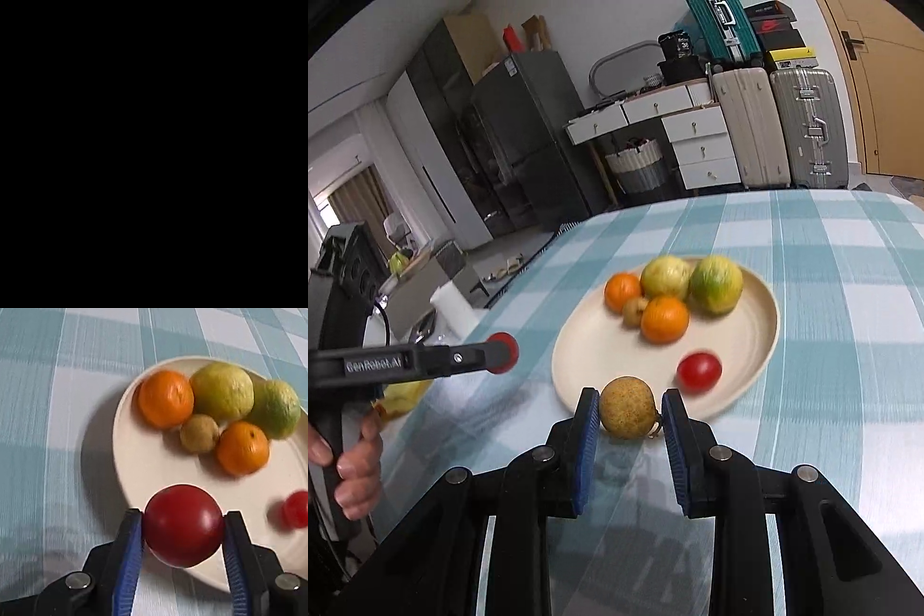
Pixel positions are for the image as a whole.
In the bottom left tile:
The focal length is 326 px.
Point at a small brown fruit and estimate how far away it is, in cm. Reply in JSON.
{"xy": [200, 434], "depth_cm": 25.0}
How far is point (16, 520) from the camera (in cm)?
18.2
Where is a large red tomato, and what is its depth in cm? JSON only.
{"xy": [184, 525], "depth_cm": 11.4}
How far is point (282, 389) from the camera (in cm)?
28.3
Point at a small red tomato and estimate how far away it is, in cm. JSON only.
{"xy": [300, 509], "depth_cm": 24.6}
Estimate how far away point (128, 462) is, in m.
0.23
